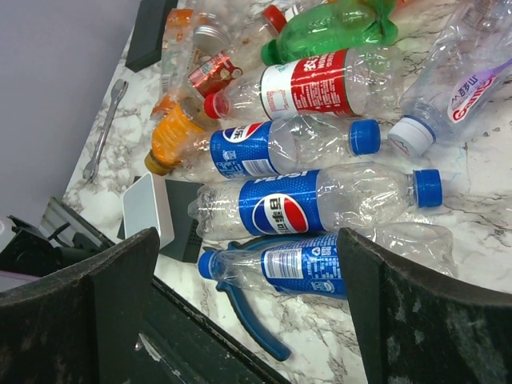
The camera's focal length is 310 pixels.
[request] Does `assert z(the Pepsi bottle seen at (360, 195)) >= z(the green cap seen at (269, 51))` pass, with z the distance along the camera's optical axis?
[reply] no
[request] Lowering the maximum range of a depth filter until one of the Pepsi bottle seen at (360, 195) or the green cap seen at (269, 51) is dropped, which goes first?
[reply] the green cap
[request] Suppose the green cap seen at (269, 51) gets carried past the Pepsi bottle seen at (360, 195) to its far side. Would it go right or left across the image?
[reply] right
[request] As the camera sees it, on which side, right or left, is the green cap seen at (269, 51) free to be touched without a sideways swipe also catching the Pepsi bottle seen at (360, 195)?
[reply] left
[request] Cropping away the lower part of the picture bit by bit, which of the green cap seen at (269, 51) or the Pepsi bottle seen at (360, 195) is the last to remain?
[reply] the green cap
